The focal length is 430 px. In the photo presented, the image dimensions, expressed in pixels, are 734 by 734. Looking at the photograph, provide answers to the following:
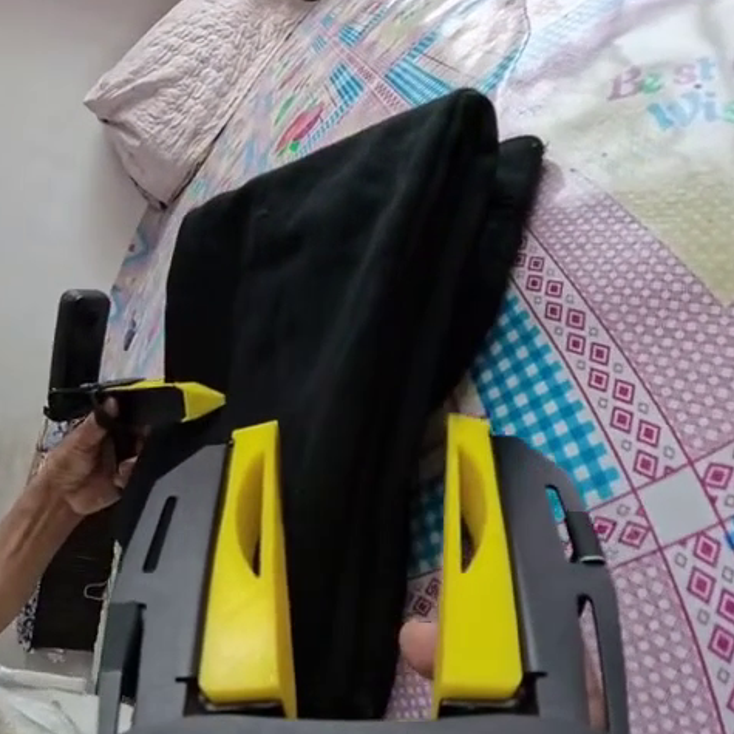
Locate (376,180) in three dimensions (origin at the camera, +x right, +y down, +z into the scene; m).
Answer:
(0.007, -0.149, 0.335)

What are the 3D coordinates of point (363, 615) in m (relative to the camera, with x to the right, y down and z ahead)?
(-0.002, 0.156, 0.246)

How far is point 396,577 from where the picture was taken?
0.252 metres

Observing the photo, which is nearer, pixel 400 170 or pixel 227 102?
pixel 400 170

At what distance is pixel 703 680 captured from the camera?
5.11 inches

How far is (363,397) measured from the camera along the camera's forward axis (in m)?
0.267

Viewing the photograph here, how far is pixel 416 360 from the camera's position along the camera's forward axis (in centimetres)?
28.6

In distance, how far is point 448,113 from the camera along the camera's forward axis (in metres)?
0.315

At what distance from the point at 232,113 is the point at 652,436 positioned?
6.207 ft

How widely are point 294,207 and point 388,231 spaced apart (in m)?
0.132

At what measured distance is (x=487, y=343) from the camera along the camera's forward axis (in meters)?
0.309

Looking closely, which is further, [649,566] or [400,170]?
[400,170]

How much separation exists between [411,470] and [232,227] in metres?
0.303

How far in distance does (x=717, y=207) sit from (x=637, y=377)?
127mm

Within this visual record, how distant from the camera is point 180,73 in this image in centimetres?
146.6

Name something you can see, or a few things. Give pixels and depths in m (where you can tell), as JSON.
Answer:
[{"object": "jeans", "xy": [340, 300]}, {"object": "pillow", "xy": [193, 87], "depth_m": 1.506}]

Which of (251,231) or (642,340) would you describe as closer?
(642,340)

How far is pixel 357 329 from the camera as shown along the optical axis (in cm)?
27.4
